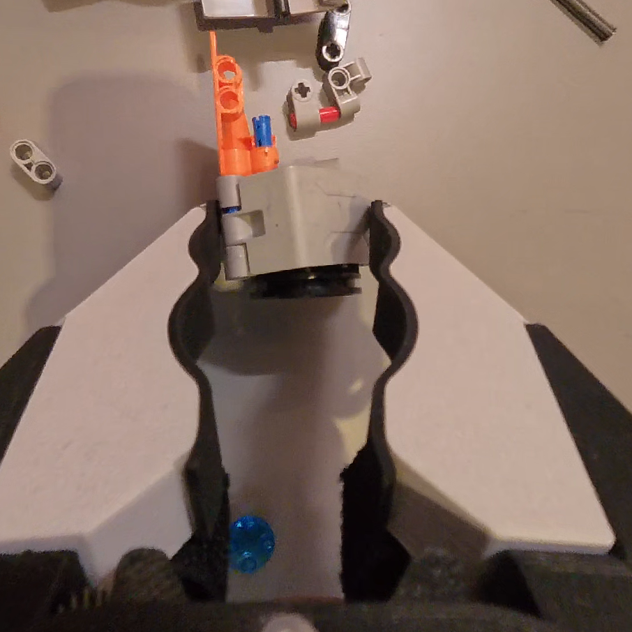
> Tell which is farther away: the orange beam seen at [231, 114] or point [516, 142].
Point [516, 142]
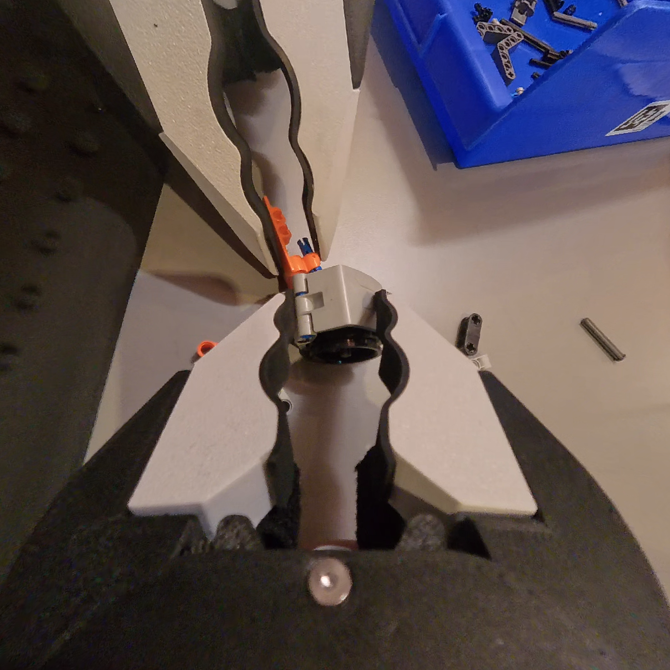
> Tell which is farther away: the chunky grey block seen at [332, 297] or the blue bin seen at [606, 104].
The blue bin
